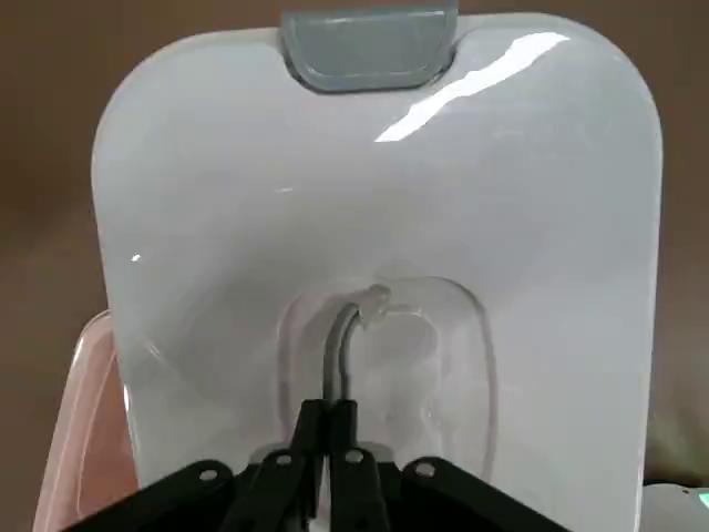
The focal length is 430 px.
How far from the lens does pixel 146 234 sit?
0.164 meters

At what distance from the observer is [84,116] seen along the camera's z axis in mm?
405

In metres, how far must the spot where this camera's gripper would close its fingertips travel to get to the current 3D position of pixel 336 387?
0.026

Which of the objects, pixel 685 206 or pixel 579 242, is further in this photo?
pixel 685 206

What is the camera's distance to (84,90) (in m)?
0.398

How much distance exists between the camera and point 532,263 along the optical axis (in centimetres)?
17.8

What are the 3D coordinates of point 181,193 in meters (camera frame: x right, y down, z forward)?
(-0.066, -0.028, 0.162)

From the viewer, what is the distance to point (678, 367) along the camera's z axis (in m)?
0.499

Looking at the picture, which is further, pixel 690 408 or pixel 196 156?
pixel 690 408

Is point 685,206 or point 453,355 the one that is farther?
point 685,206

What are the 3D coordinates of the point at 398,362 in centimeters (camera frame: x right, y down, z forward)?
(1.8, 4.2, 18.8)

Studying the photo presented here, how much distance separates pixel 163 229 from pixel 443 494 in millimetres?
134

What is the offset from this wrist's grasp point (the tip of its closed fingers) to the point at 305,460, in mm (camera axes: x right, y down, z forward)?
(-5, -4, -43)

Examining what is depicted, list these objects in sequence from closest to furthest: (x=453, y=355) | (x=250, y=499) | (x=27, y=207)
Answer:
(x=250, y=499) → (x=453, y=355) → (x=27, y=207)

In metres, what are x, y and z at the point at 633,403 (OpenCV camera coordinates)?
(0.124, 0.061, 0.190)

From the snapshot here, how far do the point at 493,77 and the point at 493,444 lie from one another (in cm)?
15.5

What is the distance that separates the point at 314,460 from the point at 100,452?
0.324m

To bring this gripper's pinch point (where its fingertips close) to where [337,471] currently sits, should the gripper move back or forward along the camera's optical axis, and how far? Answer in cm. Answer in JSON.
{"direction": "back", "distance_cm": 5.3}

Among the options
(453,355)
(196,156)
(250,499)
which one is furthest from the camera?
(453,355)

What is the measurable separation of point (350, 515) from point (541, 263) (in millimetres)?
135

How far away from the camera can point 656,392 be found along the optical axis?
1.671 ft

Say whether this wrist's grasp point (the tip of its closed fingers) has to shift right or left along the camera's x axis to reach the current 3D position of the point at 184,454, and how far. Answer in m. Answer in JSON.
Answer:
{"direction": "left", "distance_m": 0.066}

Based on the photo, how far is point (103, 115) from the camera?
15.4 centimetres

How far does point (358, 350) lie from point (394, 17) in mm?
130

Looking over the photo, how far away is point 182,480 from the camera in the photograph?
100 mm

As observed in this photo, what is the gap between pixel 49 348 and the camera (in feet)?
1.580

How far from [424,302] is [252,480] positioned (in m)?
0.105
